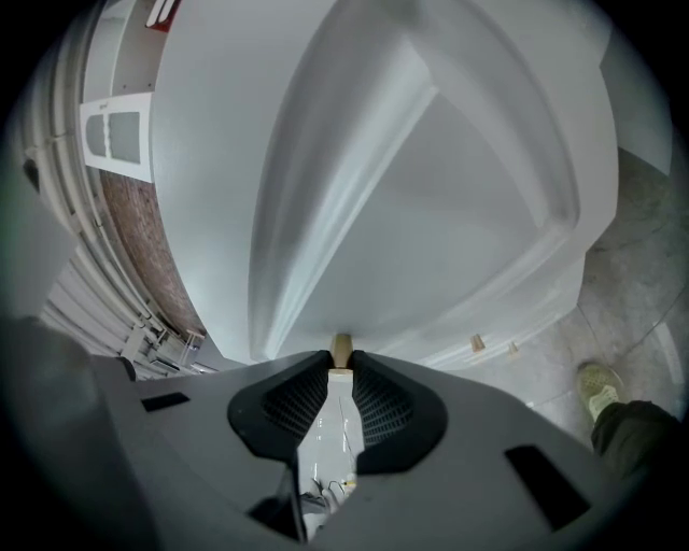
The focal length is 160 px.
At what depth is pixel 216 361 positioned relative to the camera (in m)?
1.512

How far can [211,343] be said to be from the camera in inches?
63.51

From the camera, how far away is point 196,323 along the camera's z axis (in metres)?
1.821
